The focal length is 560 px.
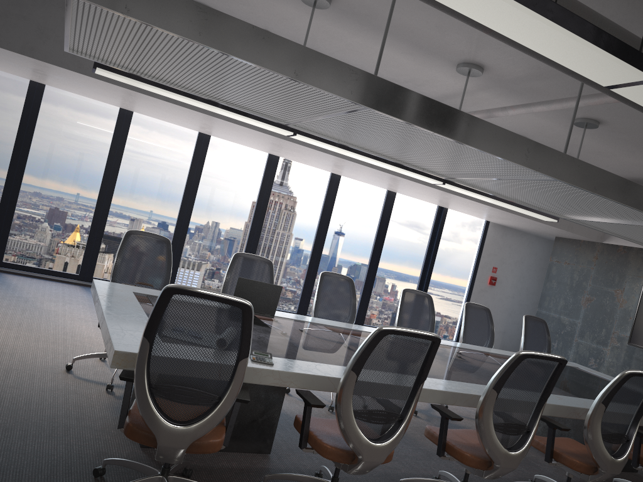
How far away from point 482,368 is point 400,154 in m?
1.91

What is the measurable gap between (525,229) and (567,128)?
14.5ft

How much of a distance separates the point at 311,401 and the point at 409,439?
2142mm

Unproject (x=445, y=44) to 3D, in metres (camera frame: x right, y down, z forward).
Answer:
(1.07, -1.69, 4.79)

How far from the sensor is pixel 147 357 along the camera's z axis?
243 centimetres

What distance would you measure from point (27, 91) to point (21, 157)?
88 cm

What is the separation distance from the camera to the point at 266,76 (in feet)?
10.5

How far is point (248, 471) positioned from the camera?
3.38 metres

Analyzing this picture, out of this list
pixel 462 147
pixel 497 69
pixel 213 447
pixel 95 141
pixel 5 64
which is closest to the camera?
pixel 213 447

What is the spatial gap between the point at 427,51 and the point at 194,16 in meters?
2.81

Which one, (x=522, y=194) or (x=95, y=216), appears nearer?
(x=522, y=194)

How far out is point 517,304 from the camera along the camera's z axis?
11.4m

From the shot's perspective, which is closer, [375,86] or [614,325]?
[375,86]

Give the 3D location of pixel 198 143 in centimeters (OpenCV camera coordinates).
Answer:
(-185, -147, 837)

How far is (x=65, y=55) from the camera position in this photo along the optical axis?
19.0 feet

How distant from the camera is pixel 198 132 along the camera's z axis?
836cm

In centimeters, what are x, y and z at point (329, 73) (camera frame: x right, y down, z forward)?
(5, -94, 313)

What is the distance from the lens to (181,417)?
2.51 metres

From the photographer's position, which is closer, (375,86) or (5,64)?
(375,86)

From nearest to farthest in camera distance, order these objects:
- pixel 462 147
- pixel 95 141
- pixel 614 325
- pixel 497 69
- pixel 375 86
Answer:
pixel 375 86
pixel 462 147
pixel 497 69
pixel 95 141
pixel 614 325

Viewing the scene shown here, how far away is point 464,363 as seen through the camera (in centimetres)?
468

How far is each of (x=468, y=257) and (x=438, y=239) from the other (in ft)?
2.66

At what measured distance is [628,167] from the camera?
24.1 ft
